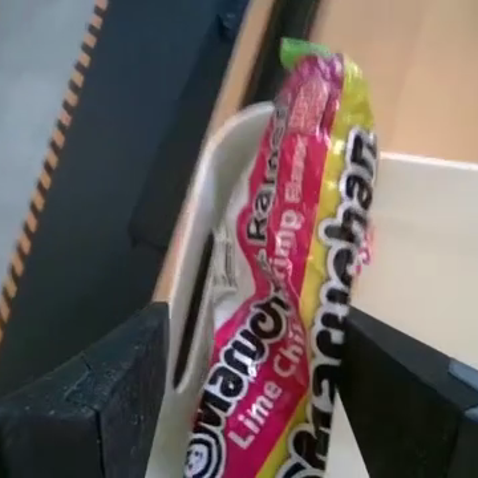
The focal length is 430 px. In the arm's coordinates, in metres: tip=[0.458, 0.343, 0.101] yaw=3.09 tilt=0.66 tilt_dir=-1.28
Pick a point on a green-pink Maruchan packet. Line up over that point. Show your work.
Green-pink Maruchan packet: at (290, 266)
Going straight down, the gripper lands at: (246, 318)
Offset right in the image ≈ 0.011 m
Offset up in the image ≈ 0.012 m
Image right, in the arm's axes = (cos(yaw), sin(yaw)) = (cos(3.09), sin(3.09)) = (-0.999, 0.052)
Image up, in the arm's axes = (-sin(yaw), cos(yaw)) = (-0.052, -0.999)
Move = offset right × image right + offset up × image up = 0.011 × (-0.999, 0.052) + 0.012 × (-0.052, -0.999) = (-0.012, -0.011) m
Target = tip + move = (0.458, 0.343) + (-0.012, -0.011) = (0.446, 0.332) m
Distance to move = √((-0.012)² + (-0.011)²) = 0.016 m
Lined up before the move (within 0.02 m)? 0.016 < 0.02, so yes
